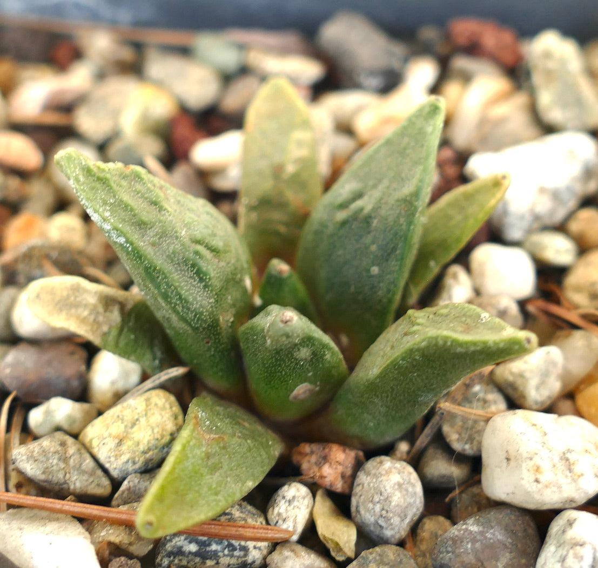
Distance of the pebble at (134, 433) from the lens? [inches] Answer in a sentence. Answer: The depth of the pebble at (134, 433) is 3.4 in.
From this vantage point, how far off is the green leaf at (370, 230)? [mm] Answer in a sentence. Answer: Seen from the camera, the green leaf at (370, 230) lies at a depth of 87 mm.
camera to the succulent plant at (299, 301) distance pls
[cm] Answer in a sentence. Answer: In camera coordinates, the succulent plant at (299, 301) has a depth of 8.8 cm.
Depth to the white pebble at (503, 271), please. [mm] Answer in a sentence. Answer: From the viewpoint of this photo, the white pebble at (503, 271) is 101 mm away.
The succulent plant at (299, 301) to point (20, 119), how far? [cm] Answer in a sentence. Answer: distance from the succulent plant at (299, 301) to point (20, 119) is roughly 6.3 cm
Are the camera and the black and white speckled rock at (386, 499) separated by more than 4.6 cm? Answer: yes
